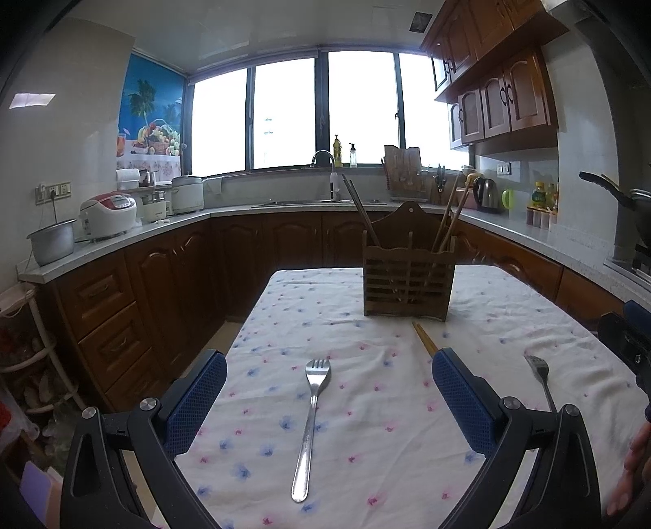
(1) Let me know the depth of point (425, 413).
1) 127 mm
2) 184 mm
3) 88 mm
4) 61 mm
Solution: 2
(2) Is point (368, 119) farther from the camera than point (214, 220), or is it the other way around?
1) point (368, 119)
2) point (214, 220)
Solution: 1
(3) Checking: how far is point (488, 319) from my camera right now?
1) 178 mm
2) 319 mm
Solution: 2
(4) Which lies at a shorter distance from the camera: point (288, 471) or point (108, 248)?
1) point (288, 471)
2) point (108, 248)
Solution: 1
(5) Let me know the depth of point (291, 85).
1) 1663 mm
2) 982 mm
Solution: 1
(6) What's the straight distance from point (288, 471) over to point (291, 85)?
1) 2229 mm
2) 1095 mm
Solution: 1
